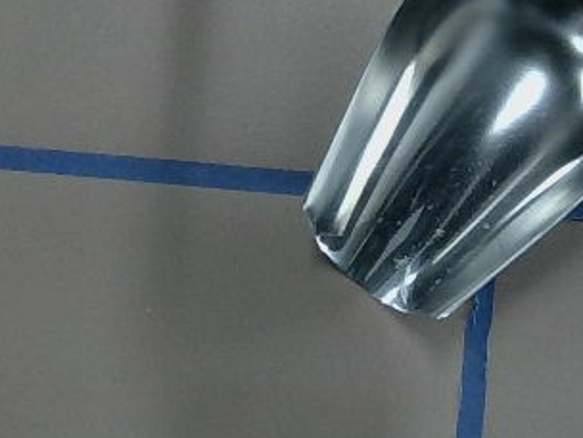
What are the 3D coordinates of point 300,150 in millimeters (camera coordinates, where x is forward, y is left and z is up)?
(362, -4, 28)

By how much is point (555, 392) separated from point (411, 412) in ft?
0.186

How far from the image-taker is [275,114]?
0.364 metres

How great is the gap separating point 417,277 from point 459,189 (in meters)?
0.038

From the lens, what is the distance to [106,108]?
37.8cm

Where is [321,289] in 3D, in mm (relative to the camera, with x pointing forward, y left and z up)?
(358, -12, -28)

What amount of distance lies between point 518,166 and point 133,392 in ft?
0.589

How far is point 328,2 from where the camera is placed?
362 mm

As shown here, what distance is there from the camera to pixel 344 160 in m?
0.337

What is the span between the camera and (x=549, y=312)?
340mm

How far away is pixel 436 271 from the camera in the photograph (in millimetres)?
333

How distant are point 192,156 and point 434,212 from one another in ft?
0.342

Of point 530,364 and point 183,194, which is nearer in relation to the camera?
point 530,364

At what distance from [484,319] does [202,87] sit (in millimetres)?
149

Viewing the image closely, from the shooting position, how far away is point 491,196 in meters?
0.323

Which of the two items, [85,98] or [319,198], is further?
[85,98]

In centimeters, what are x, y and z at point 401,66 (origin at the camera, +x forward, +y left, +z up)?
(32.5, -4.1, 5.7)

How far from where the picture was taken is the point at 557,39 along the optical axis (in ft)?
1.022

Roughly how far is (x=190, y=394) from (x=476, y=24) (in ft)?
0.606

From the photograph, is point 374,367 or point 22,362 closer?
point 374,367

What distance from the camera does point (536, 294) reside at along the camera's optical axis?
34.1 cm
